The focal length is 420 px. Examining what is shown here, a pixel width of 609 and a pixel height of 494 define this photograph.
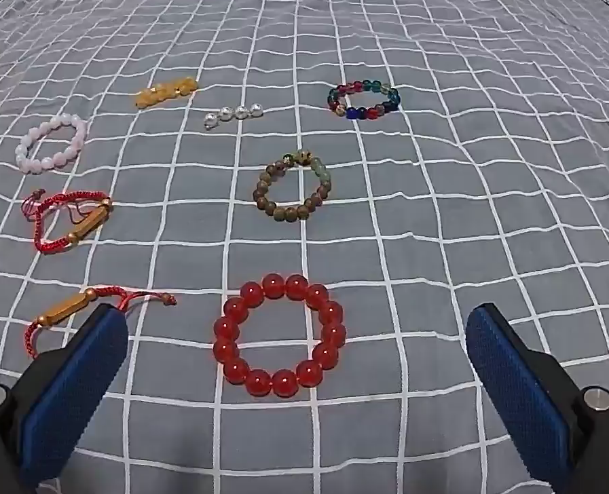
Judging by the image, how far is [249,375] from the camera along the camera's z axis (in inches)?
8.38

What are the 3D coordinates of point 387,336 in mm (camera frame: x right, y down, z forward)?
(47, 52, 232)

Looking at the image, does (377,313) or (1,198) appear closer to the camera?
(377,313)

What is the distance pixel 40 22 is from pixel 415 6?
629mm

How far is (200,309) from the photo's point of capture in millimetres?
245

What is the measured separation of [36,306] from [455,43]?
0.519m

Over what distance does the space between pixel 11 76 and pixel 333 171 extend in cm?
44.2

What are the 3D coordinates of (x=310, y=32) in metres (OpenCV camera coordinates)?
(0.008, -0.255, 0.455)

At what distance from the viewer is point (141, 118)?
350 millimetres

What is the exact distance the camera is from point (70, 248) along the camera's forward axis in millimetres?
273

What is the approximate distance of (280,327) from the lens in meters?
0.238

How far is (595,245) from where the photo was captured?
0.269 meters

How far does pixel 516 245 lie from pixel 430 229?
2.59 inches

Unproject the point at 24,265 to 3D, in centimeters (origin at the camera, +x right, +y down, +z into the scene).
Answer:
(-20.6, 2.0, 26.1)

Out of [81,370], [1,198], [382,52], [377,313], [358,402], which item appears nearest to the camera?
[81,370]

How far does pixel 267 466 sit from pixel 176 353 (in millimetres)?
81

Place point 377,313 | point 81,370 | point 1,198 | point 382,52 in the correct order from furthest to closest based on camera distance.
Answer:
point 382,52 > point 1,198 > point 377,313 > point 81,370

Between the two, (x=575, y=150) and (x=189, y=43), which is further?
(x=189, y=43)

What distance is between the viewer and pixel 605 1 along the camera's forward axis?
64.1 centimetres

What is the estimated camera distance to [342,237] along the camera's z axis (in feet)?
0.917

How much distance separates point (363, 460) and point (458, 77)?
38.2 centimetres

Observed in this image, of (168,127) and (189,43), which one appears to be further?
(189,43)

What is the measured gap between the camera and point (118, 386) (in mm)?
210
